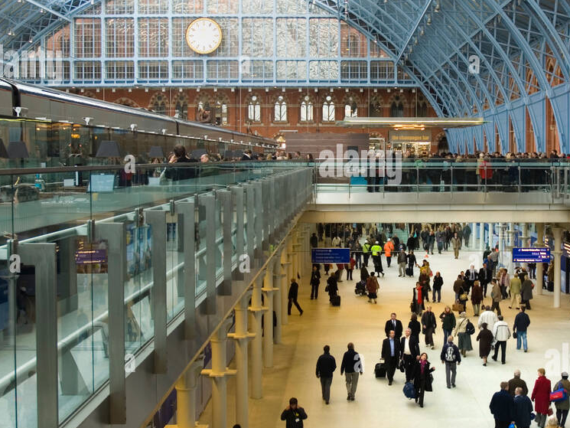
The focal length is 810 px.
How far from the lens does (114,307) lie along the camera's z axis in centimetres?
499

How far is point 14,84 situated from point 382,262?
27291 millimetres

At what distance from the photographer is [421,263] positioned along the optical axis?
4135 cm

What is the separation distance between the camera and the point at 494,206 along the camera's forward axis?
29621 mm

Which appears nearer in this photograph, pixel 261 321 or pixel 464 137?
pixel 261 321

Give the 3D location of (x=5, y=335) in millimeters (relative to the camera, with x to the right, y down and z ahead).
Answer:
(-1151, 504, 3494)

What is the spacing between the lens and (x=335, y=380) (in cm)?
1945

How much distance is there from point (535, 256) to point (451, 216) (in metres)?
4.57

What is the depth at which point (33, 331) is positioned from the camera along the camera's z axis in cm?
378

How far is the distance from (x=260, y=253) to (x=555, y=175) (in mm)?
18129

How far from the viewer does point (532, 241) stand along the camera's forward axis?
116ft

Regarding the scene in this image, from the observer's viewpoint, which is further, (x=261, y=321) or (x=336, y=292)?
(x=336, y=292)

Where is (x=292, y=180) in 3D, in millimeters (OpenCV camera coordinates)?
(198, -830, 20011)

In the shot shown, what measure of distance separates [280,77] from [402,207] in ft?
139

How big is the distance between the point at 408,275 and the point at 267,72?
37923 mm

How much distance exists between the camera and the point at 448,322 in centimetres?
2149

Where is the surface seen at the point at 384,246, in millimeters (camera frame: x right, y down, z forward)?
(5118, 1654, 41424)

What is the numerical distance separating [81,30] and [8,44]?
610 centimetres

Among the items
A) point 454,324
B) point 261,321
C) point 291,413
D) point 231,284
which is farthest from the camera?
point 454,324

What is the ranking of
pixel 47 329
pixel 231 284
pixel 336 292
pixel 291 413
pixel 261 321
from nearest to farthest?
pixel 47 329, pixel 231 284, pixel 291 413, pixel 261 321, pixel 336 292

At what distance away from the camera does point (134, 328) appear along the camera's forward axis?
553 centimetres

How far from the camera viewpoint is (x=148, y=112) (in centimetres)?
2760

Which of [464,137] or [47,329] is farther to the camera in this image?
[464,137]
